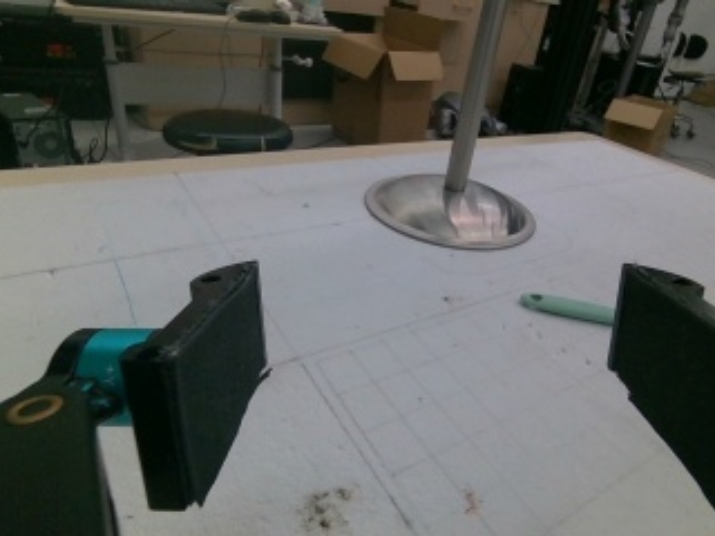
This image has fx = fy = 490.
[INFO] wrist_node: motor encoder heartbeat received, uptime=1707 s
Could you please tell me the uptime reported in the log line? 1707 s
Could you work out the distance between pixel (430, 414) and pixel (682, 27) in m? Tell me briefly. Straight line: 4.205 m.
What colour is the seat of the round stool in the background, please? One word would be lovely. Black
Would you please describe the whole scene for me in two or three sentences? Two dark gripper fingers reach over a pale tabletop marked with faint lines and a few smudges. A shiny metal dish with a pole rising from it and a slim pale green object lie on the table. Behind it is a cluttered room with cardboard boxes, a round stool, a desk and various equipment.
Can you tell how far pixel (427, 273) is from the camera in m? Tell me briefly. 0.323 m or so.
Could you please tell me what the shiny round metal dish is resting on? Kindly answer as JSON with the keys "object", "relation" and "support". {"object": "shiny round metal dish", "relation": "on", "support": "table"}
